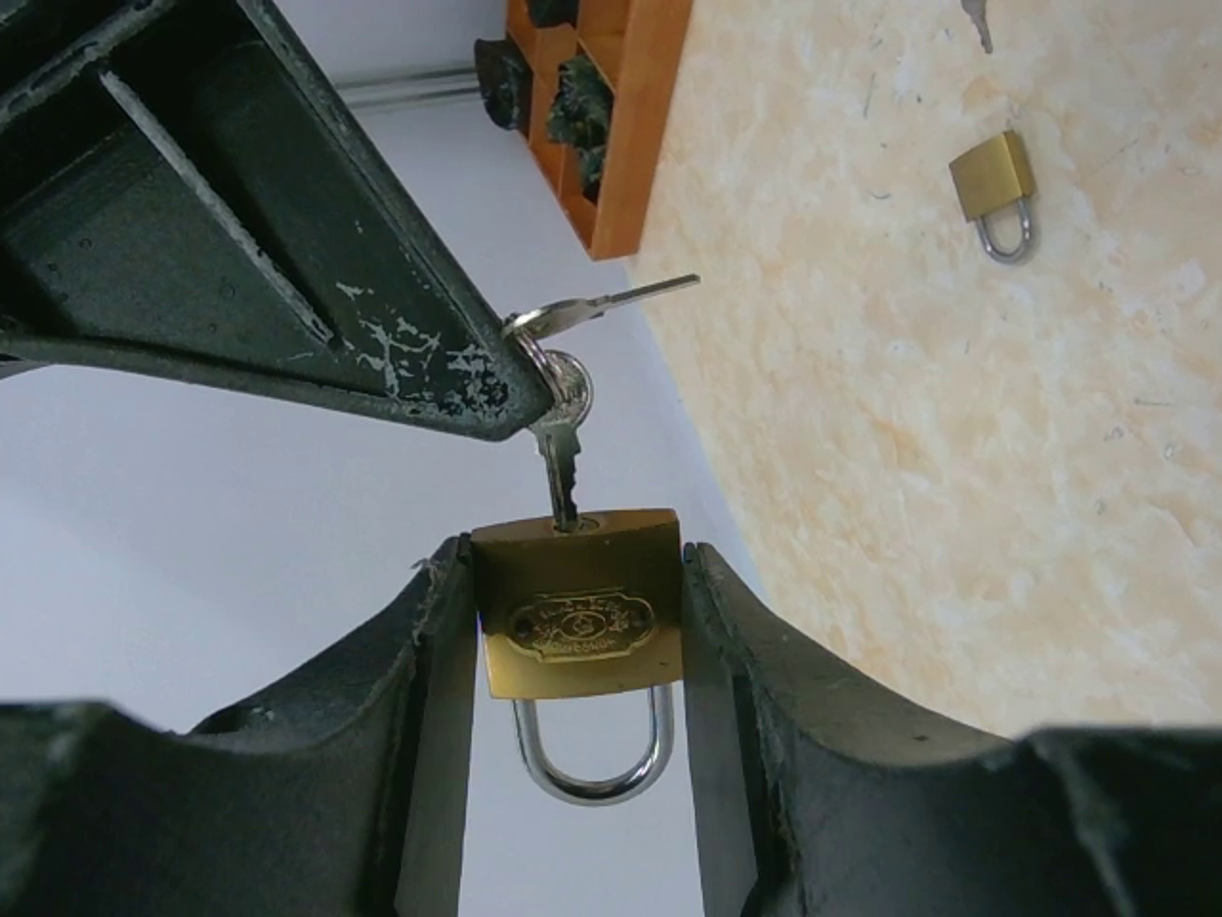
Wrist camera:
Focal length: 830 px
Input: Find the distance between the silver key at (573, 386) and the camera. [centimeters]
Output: 13.9 cm
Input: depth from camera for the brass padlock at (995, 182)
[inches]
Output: 15.2 in
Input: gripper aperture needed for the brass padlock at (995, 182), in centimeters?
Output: 3.3 cm
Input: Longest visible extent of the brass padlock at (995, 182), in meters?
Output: 0.059 m
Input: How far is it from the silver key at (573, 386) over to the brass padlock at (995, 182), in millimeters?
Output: 336 mm
